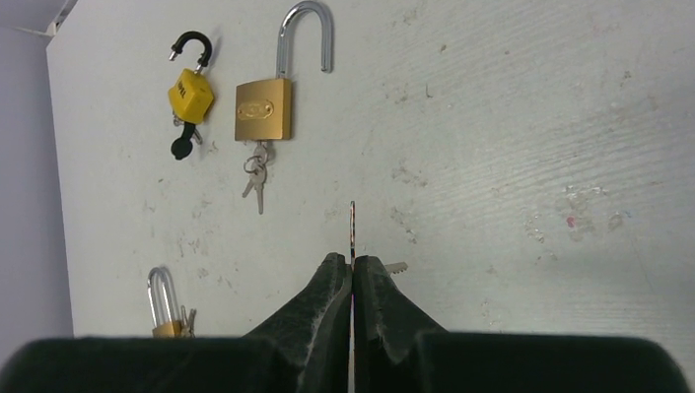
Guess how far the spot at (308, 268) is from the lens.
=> 355 millimetres
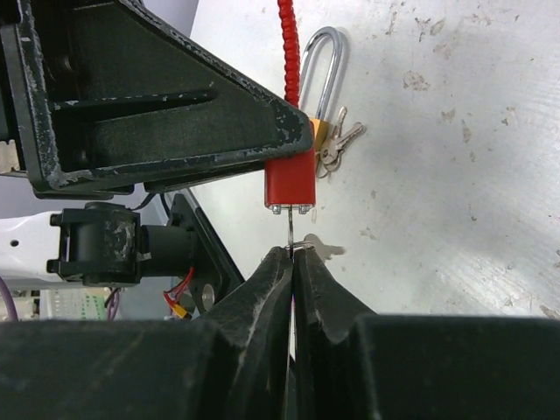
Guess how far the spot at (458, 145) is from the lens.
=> 200 millimetres
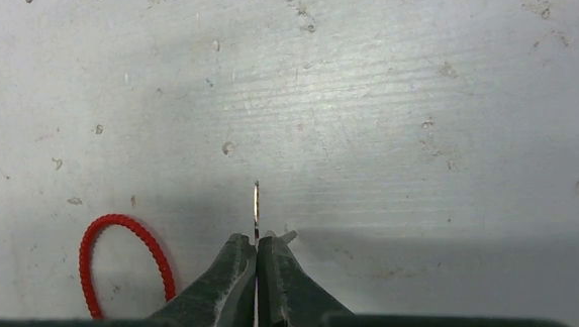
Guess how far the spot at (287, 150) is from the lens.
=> 191 millimetres
